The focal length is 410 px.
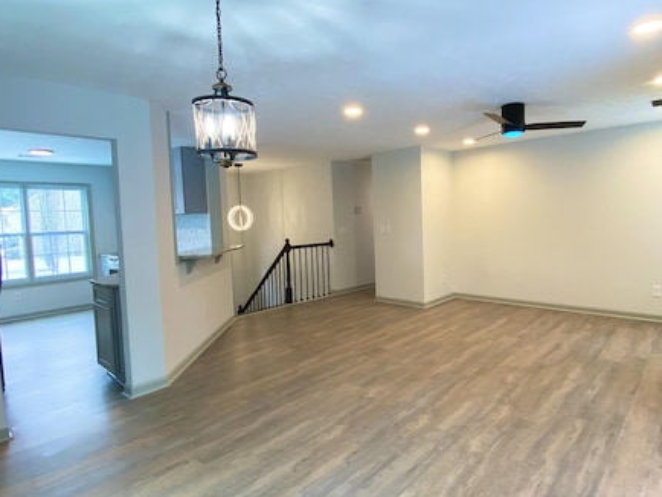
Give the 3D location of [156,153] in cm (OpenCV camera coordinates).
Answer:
(-150, -84, 381)

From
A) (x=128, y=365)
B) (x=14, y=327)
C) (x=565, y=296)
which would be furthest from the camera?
(x=14, y=327)

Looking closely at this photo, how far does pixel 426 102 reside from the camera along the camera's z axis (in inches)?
146

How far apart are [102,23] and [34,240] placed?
620 cm

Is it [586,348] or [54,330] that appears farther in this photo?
[54,330]

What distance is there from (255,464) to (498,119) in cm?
323

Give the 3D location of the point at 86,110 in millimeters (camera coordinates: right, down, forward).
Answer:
(-1861, -1073, 3434)

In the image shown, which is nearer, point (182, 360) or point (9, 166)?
point (182, 360)

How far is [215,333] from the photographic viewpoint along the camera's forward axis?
536cm

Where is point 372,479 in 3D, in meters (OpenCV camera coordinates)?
(0.25, 1.29, 2.30)

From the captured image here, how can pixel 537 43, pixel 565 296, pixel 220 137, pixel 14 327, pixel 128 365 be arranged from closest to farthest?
pixel 220 137 < pixel 537 43 < pixel 128 365 < pixel 565 296 < pixel 14 327

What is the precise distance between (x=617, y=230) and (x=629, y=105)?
180 cm

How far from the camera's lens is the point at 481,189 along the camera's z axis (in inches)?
246

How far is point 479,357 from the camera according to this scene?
3.99 m

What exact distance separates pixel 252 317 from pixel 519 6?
5.32 m

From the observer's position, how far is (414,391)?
3.37m

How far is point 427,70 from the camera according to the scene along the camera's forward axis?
2.88 m

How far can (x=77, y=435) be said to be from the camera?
313 cm

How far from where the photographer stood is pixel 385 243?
6705mm

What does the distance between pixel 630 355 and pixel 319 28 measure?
4.06m

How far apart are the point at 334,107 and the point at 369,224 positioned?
15.4ft

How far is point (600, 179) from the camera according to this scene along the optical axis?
4.99 meters

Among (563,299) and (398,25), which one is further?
(563,299)
